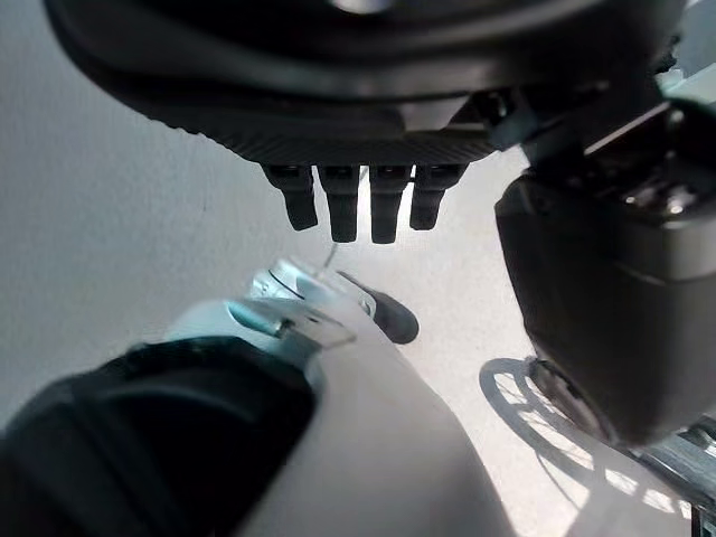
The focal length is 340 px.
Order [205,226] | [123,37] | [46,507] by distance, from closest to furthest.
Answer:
[123,37]
[46,507]
[205,226]

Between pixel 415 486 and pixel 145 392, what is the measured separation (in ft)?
0.340

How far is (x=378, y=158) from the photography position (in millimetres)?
75

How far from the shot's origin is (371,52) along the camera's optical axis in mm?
45

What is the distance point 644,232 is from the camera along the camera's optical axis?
63 millimetres

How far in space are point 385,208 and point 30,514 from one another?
6.11 inches

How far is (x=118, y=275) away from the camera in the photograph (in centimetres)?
55.9

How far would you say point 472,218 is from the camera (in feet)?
1.867

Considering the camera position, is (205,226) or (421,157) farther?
(205,226)

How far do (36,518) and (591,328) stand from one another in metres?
0.174

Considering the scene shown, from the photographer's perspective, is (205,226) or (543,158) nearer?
(543,158)

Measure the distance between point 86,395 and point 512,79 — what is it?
0.399 feet

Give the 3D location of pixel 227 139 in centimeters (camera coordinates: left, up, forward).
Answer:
(2.8, 2.7, 6.5)

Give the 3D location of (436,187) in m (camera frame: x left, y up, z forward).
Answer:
(-0.022, 0.032, 0.119)

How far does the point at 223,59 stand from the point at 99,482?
0.308ft

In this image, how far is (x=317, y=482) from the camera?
113mm

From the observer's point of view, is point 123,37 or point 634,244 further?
point 634,244

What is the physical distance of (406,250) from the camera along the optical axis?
567 mm

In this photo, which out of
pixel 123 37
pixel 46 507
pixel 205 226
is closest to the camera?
pixel 123 37

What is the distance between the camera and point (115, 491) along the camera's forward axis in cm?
7.7

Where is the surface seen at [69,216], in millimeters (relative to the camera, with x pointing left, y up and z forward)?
(513, 105, 566)

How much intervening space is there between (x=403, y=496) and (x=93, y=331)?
64.2cm

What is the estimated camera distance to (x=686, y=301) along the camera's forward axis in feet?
0.229
